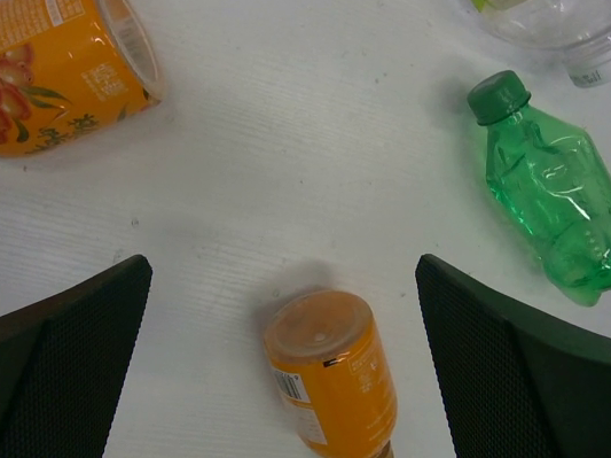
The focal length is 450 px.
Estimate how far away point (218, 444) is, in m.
0.276
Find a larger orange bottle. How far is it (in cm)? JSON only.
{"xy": [37, 49], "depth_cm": 16.5}
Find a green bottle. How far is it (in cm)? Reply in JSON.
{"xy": [553, 202], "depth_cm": 26.0}
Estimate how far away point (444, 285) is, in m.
0.122
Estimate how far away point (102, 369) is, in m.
0.118
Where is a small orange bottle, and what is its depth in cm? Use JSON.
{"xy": [331, 388], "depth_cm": 21.9}
